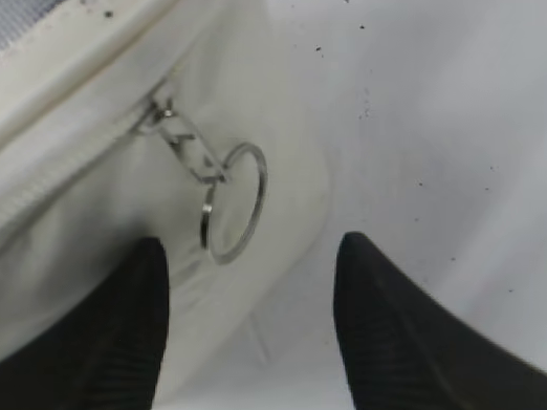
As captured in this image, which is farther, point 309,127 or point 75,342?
point 309,127

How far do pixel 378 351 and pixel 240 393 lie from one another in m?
0.118

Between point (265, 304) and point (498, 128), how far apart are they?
0.383 ft

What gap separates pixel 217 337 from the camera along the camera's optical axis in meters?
0.194

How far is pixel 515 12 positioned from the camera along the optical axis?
226 millimetres

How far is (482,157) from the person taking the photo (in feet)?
0.680

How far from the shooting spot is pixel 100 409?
0.244 feet

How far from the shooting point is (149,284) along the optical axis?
0.103m

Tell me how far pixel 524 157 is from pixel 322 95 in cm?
8.8

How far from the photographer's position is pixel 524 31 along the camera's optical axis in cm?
22.1

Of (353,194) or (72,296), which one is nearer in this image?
(72,296)

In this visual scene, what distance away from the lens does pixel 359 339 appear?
0.103m

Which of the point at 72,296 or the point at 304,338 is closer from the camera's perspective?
the point at 72,296

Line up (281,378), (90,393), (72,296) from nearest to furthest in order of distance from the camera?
(90,393), (72,296), (281,378)

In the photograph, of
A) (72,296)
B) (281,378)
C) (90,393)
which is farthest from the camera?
(281,378)

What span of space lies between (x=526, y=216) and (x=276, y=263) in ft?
0.310

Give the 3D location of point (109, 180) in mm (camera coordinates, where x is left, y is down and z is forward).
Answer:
(33, -5, 102)

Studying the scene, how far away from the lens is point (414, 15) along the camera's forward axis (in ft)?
0.784

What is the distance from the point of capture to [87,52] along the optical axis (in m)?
0.081

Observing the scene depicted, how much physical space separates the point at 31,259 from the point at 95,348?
32 mm

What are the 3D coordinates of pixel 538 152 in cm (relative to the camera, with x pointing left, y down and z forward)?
(-10.2, -2.0, 20.2)

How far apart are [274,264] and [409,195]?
0.062 metres

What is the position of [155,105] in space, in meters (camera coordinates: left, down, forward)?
(0.022, -0.018, 0.093)
